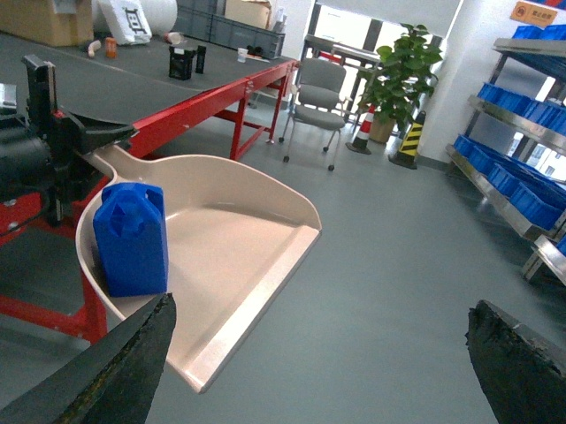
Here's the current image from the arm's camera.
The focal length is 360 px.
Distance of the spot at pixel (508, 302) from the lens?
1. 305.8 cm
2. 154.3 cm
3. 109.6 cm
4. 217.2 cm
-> 4
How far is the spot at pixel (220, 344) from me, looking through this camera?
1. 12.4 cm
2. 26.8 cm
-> 2
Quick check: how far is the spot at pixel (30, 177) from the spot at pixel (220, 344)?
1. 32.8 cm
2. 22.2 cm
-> 2
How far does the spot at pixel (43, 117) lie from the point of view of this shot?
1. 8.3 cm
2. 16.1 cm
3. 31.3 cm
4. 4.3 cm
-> 3
